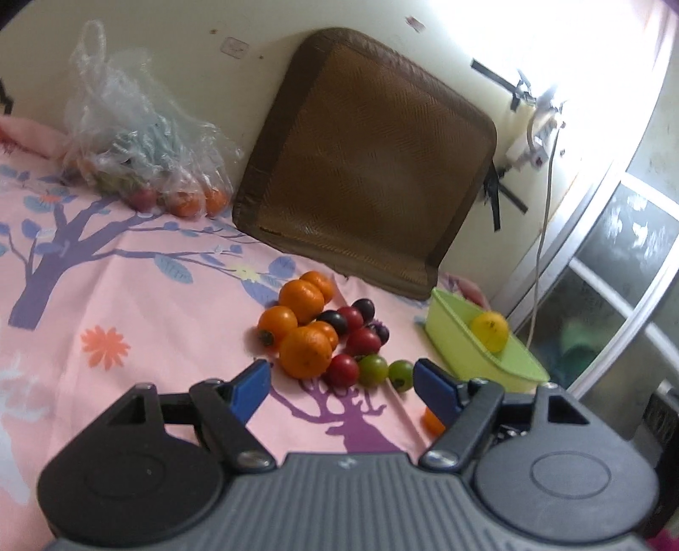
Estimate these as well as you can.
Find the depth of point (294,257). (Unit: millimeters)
It's 376 millimeters away.
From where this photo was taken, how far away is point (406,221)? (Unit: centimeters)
Maybe 50.3 centimeters.
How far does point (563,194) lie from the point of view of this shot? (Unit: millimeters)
The depth is 617 millimeters.
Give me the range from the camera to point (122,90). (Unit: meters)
Estimated at 0.227 meters.
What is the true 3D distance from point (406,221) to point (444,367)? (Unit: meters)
They're about 0.253 meters apart.
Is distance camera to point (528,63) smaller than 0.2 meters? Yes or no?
No
